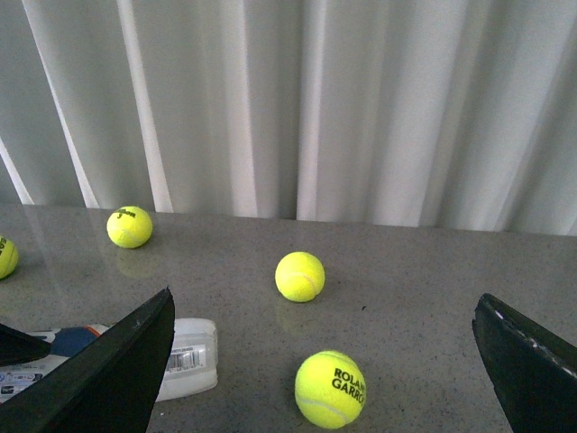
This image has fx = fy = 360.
Identify whether the ball at pixel 329,383 is left or right of the gripper in the image. right
distance camera the ball at pixel 329,383
Give it in cm. 31.8 centimetres
Is moving up or moving down in the wrist cam view what aims the gripper at the ball at pixel 329,383? down
